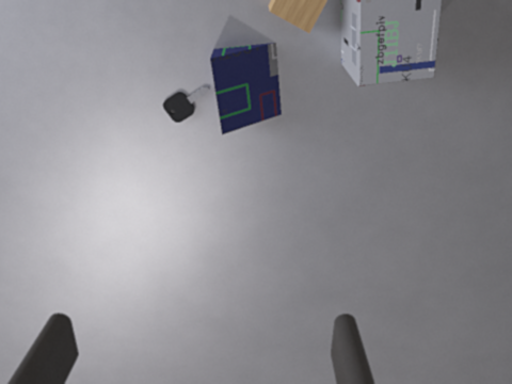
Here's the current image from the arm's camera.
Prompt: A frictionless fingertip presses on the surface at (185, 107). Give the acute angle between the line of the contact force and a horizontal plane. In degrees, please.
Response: 89

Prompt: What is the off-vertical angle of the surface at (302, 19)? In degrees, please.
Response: 90

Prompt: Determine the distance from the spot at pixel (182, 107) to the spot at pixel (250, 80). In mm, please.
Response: 60

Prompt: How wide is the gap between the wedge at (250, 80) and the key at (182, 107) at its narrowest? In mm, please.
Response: 8

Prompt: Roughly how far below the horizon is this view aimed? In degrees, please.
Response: 59

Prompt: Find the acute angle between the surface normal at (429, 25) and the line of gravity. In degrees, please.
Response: 0

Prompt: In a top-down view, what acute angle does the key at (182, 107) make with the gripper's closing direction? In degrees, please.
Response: 33

